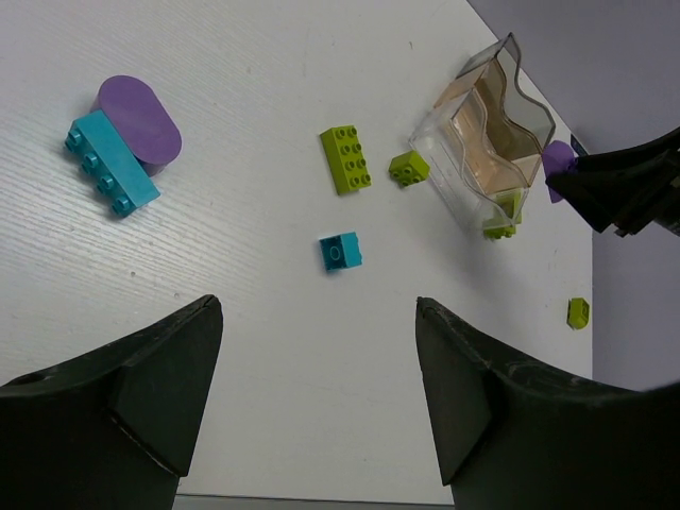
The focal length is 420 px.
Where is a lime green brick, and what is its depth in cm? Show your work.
Position in the image: (343, 153)
Edge pixels: (336, 128), (355, 191)
Span in the image = √((355 - 336)² + (191 - 128)²) = 66 px
Actual span ≈ 6.3 cm
Depth = focal length × actual span / span in the image = 420 × 6.3 / 66 = 40.1 cm
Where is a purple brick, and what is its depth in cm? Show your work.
Position in the image: (129, 101)
Edge pixels: (121, 136), (160, 102)
Span in the image = √((160 - 121)² + (136 - 102)²) = 52 px
Actual span ≈ 3.6 cm
Depth = focal length × actual span / span in the image = 420 × 3.6 / 52 = 29.1 cm
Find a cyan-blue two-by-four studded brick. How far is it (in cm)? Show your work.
Position in the image: (107, 159)
Edge pixels: (92, 176), (128, 150)
Span in the image = √((128 - 92)² + (176 - 150)²) = 44 px
Actual span ≈ 3.0 cm
Depth = focal length × actual span / span in the image = 420 × 3.0 / 44 = 28.6 cm
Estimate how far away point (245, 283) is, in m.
0.347
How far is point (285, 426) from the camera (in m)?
0.354
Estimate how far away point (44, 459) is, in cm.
6.1
